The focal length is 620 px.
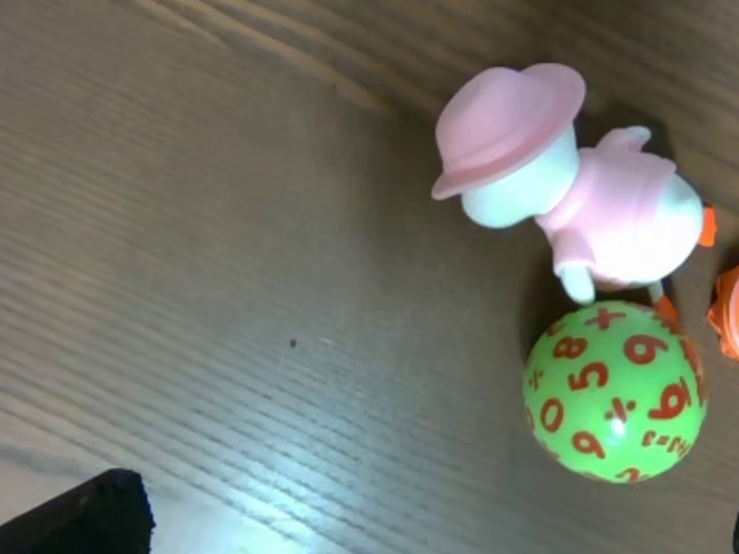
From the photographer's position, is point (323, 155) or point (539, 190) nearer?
point (539, 190)

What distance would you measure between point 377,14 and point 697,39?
0.138 metres

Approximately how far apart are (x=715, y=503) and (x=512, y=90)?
19.8 cm

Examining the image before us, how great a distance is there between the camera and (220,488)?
265mm

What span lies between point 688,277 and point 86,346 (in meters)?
0.256

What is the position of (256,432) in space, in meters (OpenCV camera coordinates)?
(-0.046, 0.065, 0.264)

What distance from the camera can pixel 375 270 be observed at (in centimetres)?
26.2

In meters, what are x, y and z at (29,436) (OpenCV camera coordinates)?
(-0.139, 0.066, 0.268)

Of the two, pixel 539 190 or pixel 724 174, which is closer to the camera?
pixel 539 190

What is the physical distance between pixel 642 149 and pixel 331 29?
5.56 inches

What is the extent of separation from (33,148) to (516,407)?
22.7 centimetres

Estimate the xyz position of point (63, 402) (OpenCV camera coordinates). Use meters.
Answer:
(-0.125, 0.052, 0.267)

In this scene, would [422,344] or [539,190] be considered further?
[422,344]

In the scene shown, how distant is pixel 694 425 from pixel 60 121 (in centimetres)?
27.0

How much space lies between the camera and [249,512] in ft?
0.867

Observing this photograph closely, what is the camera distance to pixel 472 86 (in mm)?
218

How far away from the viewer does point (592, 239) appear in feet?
0.720

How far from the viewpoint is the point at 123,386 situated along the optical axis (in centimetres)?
26.6

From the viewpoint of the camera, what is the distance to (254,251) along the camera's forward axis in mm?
264

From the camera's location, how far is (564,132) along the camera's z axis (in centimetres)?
20.2

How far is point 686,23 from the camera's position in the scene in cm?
25.5
